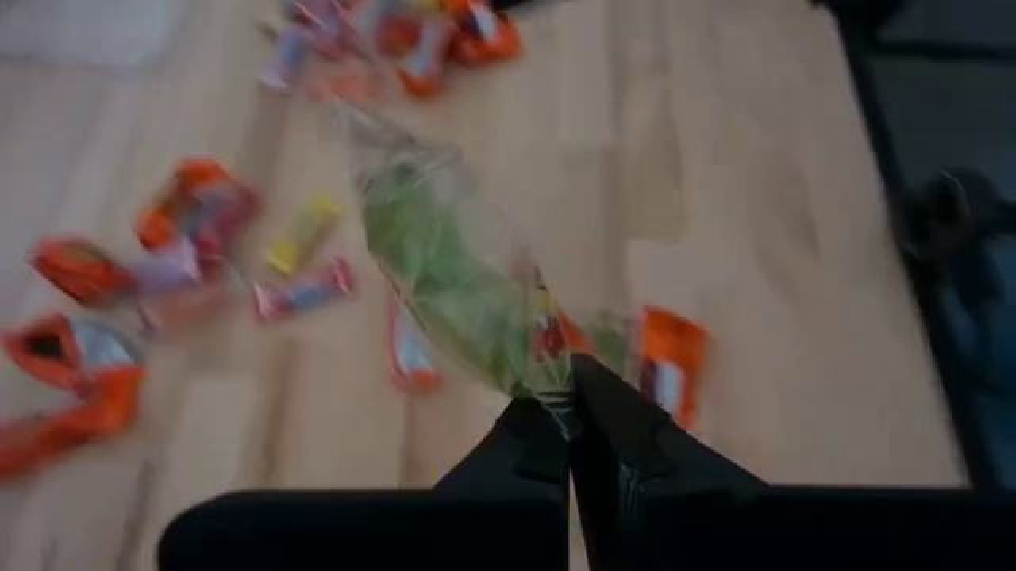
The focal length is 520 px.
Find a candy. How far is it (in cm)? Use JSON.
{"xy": [323, 286], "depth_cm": 32.6}
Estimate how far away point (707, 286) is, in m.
0.345
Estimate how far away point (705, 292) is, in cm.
34.3
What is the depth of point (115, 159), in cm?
36.5
